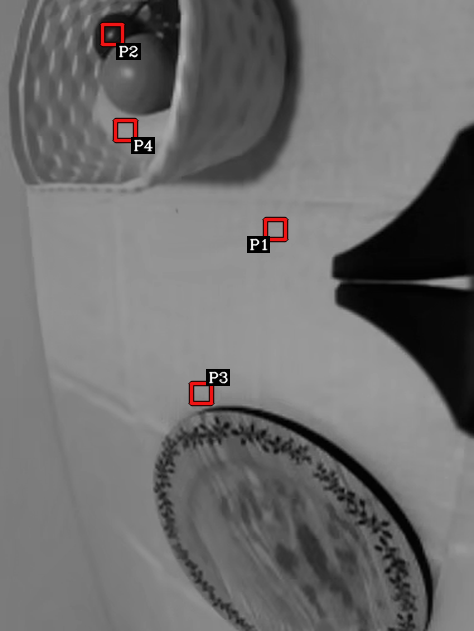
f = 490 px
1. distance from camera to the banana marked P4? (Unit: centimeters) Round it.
Somewhere near 40 cm.
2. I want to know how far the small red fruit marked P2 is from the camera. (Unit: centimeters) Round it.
34 cm from the camera.
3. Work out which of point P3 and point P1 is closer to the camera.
Point P1 is nearer.
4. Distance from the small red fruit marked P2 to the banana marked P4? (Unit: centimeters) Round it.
Around 9 cm.
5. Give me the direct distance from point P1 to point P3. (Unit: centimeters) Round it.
Roughly 17 cm in a straight line.
